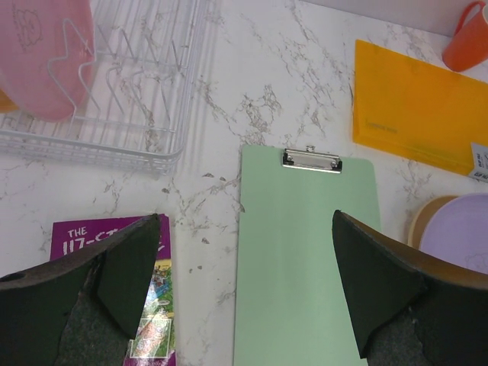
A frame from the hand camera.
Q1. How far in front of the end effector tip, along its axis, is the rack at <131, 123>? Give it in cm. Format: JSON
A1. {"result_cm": 25.2}

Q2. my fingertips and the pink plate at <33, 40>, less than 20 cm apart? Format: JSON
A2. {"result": false}

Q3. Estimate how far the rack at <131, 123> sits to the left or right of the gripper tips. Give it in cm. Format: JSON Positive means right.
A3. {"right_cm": -16.2}

